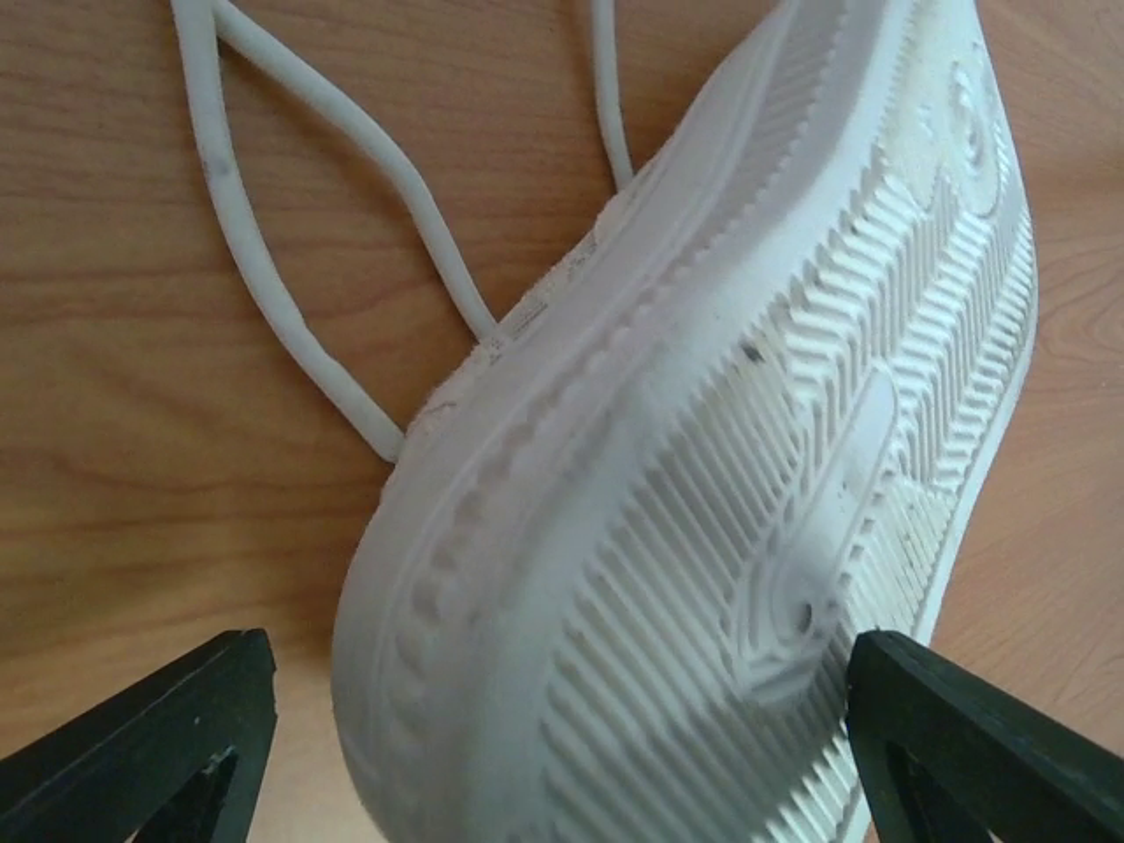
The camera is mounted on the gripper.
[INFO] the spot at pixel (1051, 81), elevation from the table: 0.00 m
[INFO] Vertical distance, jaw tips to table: 0.05 m
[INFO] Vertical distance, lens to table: 0.12 m
